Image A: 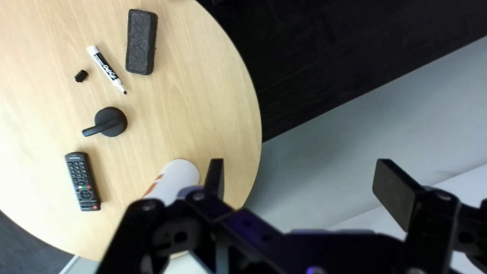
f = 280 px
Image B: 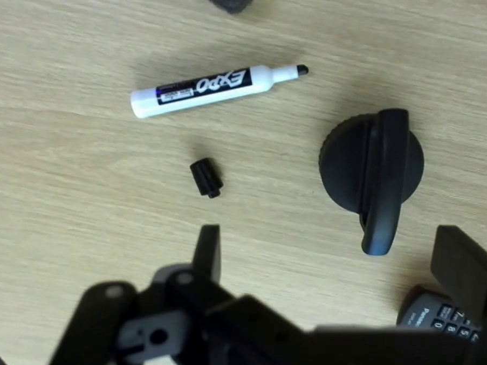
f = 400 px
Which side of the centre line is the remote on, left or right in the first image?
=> left
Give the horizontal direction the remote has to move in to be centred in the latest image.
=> left
